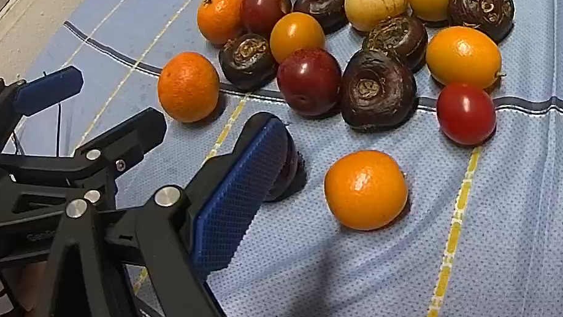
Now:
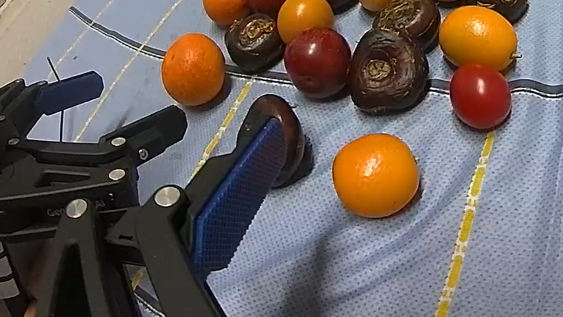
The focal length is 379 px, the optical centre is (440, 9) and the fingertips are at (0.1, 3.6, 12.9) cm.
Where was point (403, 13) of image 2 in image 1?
[391, 33]
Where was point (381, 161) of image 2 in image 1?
[371, 176]
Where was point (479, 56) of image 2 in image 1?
[465, 75]
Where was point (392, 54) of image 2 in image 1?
[381, 74]
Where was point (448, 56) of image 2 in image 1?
[435, 75]
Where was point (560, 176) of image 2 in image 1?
[543, 189]
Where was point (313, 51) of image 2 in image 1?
[305, 70]
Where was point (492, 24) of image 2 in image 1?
[477, 44]
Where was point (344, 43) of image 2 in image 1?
[335, 63]
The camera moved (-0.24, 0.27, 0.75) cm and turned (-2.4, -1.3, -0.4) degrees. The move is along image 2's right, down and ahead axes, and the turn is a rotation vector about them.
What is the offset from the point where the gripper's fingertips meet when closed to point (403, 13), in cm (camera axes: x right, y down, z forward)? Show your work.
In image 1: (391, 33)
Lens distortion: small
Without the rotation = (391, 33) rotated by (2.4, 1.3, 0.4) degrees = (400, 17)
Shift in y = 17 − 13 = 4 px, too small to triangulate
Depth by eye ≈ 21.5 cm
Right of the camera = (x − centre x) × depth / focal length = (403 − 440) × 21.5 / 379 = -2.1 cm
Down from the camera = (y − centre y) × depth / focal length = (13 − 9) × 21.5 / 379 = 0.2 cm
From the fingertips = (right, down, depth) − fingertips = (-2.1, 0.2, 21.5) − (0.1, 3.6, 12.9) = (-2.2, -3.4, 8.6) cm
Between the fingers? no
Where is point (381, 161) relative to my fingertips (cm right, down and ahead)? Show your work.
In image 1: (371, 176)
Lens distortion: too large to triangulate
Depth by eye ≈ 13.9 cm
Right of the camera ≈ -2.3 cm
Down from the camera ≈ 5.9 cm
From the fingertips = (right, down, depth) − fingertips = (-2.3, 5.9, 13.9) − (0.1, 3.6, 12.9) = (-2.4, 2.3, 1.0) cm
Between the fingers? no
